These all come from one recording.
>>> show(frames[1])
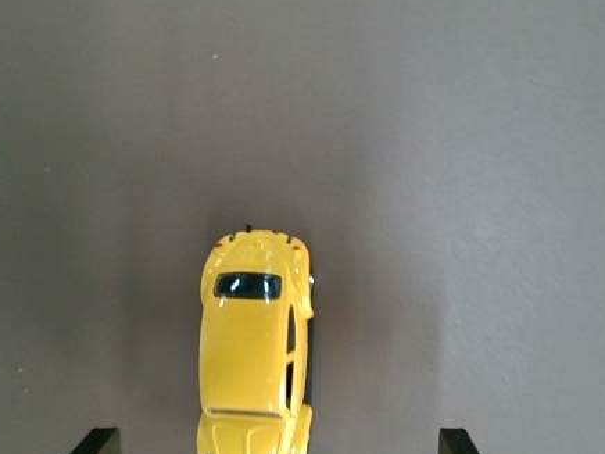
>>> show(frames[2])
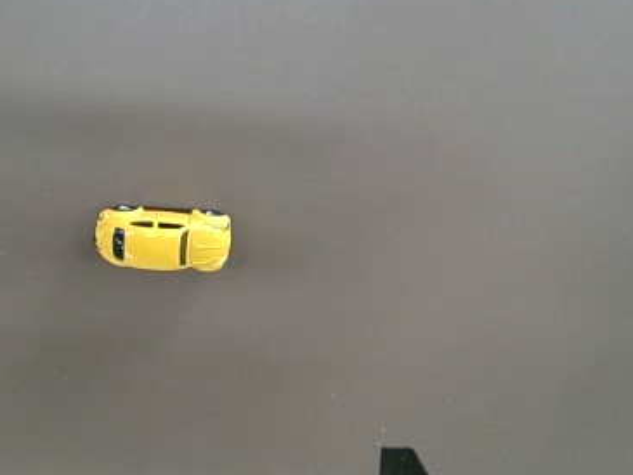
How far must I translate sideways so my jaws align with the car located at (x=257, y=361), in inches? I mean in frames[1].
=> left 0.4
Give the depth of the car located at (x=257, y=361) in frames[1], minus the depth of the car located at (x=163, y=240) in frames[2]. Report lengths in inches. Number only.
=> -12.1
